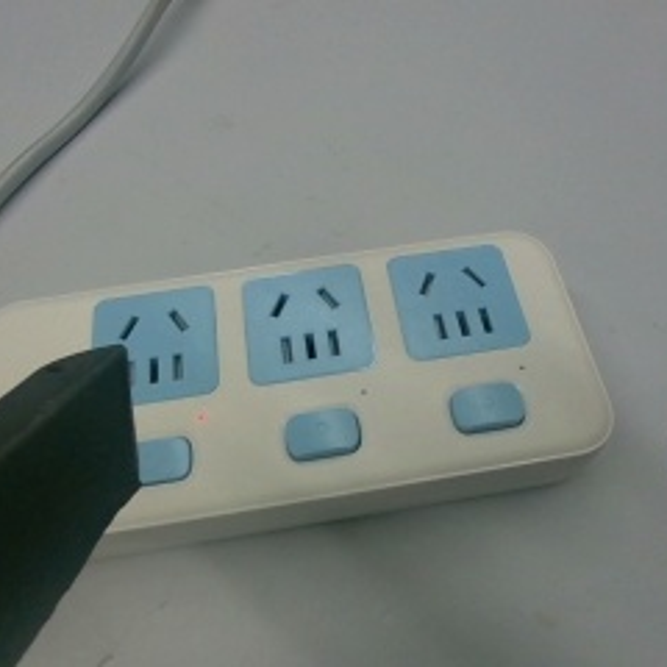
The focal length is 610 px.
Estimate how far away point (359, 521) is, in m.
0.169
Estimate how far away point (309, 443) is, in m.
0.148
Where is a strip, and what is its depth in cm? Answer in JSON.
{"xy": [320, 404], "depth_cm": 15.5}
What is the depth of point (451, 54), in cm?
26.6
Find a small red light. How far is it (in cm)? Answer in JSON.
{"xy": [201, 415], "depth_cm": 15.4}
